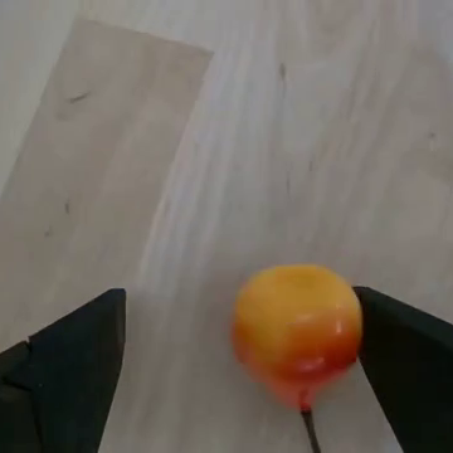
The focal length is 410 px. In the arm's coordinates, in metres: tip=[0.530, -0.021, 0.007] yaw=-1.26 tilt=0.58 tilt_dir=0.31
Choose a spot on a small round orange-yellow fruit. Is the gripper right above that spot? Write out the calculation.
Small round orange-yellow fruit: at (297, 329)
Spot straight below the gripper: (236, 301)
Offset right in the picture ≈ 0.011 m
Offset up in the picture ≈ -0.007 m
Picture right, in the arm's axes = (cos(yaw), sin(yaw)) = (cos(-1.26), sin(-1.26)) = (0.306, -0.952)
Picture up, in the arm's axes = (-sin(yaw), cos(yaw)) = (0.952, 0.306)
Move = offset right · picture right + offset up · picture up = 0.011 · (0.306, -0.952) + (-0.007) · (0.952, 0.306) = (-0.003, -0.013) m
Goal = tip + move = (0.530, -0.021) + (-0.003, -0.013) = (0.527, -0.034) m
Length of the move = √((-0.003)² + (-0.013)²) = 0.013 m
Lined up (within 0.02 m)? 0.013 < 0.02, so yes
